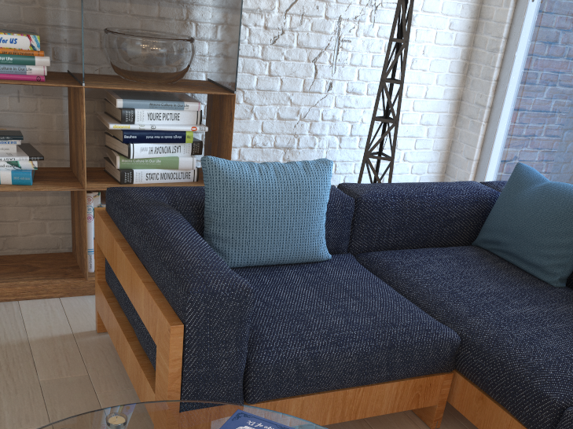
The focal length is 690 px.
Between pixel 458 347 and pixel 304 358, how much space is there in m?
0.59

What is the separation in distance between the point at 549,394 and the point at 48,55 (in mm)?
2516

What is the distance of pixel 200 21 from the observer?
11.3 ft

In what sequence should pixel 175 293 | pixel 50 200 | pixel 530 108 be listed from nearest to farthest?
pixel 175 293, pixel 50 200, pixel 530 108

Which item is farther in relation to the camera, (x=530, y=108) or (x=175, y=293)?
(x=530, y=108)

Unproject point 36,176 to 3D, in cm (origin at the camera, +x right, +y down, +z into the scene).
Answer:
(-110, -16, 309)

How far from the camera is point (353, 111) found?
3936 millimetres

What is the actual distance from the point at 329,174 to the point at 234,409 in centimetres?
124

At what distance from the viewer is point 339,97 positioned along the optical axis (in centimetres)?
387

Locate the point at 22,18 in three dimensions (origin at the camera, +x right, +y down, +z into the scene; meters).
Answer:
(-1.13, -0.82, 3.10)

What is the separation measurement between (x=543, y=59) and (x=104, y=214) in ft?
8.10

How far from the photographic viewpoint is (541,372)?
206 centimetres

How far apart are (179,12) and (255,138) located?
723mm

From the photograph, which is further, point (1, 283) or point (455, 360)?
point (1, 283)

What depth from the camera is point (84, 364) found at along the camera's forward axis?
2.58 m

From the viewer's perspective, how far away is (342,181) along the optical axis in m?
4.05

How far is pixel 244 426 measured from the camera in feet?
5.15

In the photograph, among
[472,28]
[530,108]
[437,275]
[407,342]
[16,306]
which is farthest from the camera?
[472,28]

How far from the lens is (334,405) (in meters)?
2.15

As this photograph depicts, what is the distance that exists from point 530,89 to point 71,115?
2.39 m

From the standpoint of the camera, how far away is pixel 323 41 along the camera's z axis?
3.73 m

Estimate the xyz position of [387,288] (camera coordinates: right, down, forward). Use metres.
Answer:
(0.38, 0.28, 2.58)
